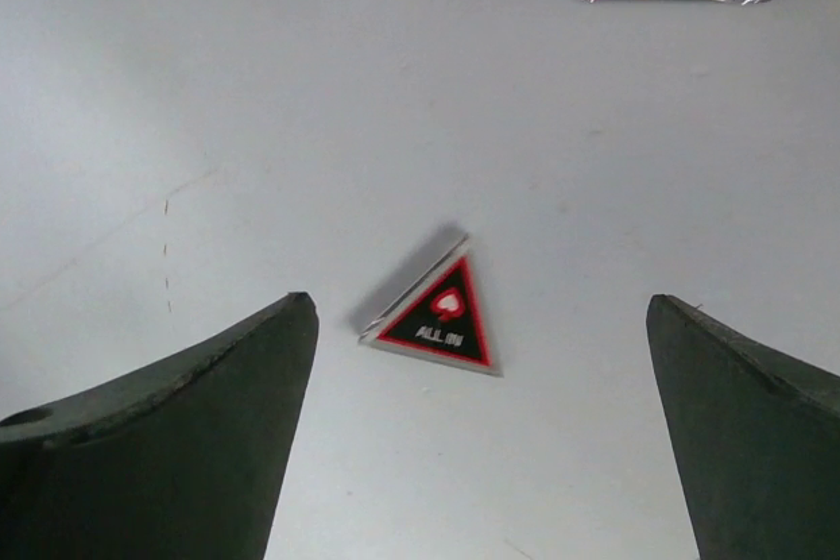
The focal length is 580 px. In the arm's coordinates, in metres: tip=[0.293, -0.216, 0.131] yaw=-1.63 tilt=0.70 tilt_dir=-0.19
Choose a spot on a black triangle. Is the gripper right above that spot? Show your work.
Black triangle: at (436, 327)
Spot straight below the gripper: (451, 227)
Gap right in the image ≈ -0.008 m
Gap up in the image ≈ -0.046 m
Image right, in the arm's axes = (cos(yaw), sin(yaw)) = (cos(-1.63), sin(-1.63)) = (-0.059, -0.998)
Image up, in the arm's axes = (-sin(yaw), cos(yaw)) = (0.998, -0.059)
Move = gap right * image right + gap up * image up = -0.008 * (-0.059, -0.998) + (-0.046) * (0.998, -0.059) = (-0.045, 0.011) m
New position = tip + move = (0.293, -0.216) + (-0.045, 0.011) = (0.248, -0.205) m
Distance to move = sqrt((-0.045)^2 + 0.011^2) = 0.046 m
Lined up (within 0.02 m)? 0.046 >= 0.02, so no
